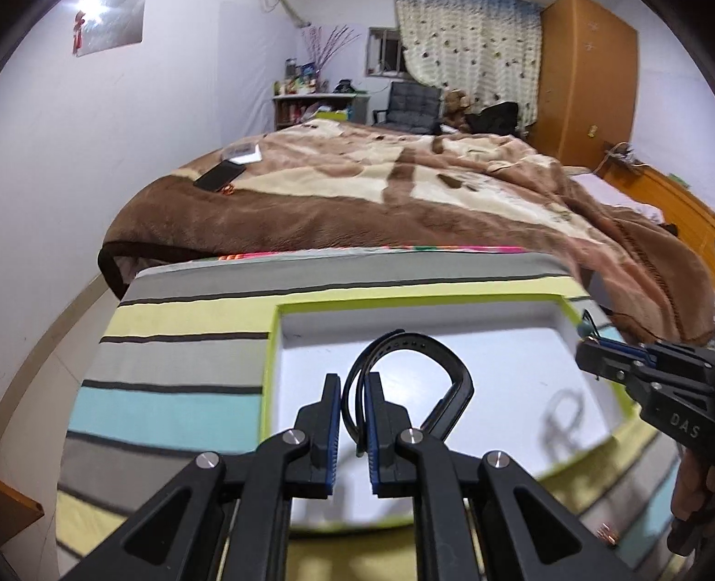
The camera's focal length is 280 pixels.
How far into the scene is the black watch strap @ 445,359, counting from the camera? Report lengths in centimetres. about 13.2 cm
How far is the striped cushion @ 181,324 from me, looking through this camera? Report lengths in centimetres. about 21.9 cm
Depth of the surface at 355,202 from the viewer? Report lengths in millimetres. about 578 mm
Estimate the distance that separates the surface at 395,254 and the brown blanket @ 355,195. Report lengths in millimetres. about 352 mm
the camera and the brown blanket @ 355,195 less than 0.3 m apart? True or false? false
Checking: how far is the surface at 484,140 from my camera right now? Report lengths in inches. about 44.4 in
